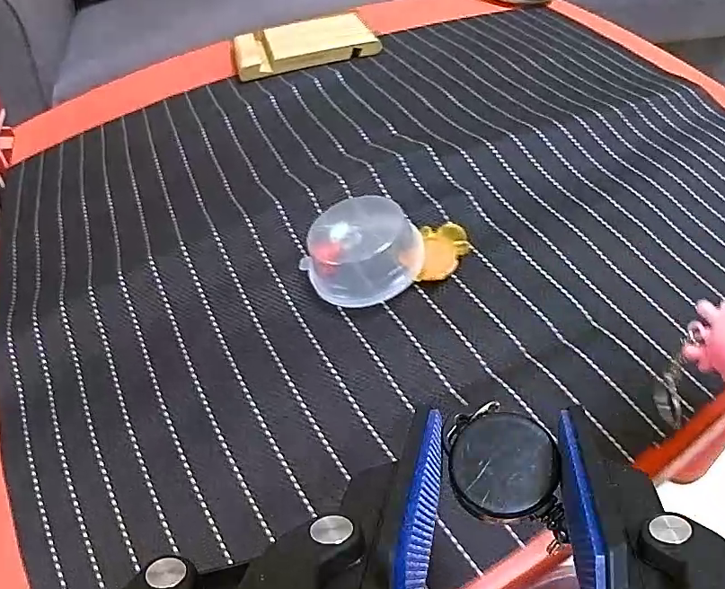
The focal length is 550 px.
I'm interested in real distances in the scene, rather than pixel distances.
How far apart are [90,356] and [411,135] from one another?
0.249 meters

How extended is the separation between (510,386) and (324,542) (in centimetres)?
17.1

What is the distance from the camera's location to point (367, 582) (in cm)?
7.3

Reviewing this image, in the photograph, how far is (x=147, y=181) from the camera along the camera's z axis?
0.360 metres

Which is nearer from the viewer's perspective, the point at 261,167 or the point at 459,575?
the point at 459,575

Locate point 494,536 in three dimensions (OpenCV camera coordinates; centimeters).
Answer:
(4.6, 9.2, 19.2)

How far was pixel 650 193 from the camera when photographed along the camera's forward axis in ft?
1.027

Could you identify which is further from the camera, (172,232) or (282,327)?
(172,232)

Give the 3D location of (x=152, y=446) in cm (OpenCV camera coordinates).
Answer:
(-9.8, 6.7, 23.2)

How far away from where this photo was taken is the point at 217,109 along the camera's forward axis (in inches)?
16.35

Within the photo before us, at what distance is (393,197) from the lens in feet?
1.046

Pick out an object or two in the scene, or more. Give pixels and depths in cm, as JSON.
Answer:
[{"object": "round black pocket-watch-like disc", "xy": [505, 466], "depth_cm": 11.0}]

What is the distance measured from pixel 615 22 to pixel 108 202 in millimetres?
891

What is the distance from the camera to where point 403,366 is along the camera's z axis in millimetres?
249

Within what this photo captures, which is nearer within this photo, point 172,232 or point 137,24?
point 172,232

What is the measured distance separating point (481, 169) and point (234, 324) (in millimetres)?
178

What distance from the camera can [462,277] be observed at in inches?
11.02

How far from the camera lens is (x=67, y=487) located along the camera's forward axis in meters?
0.221
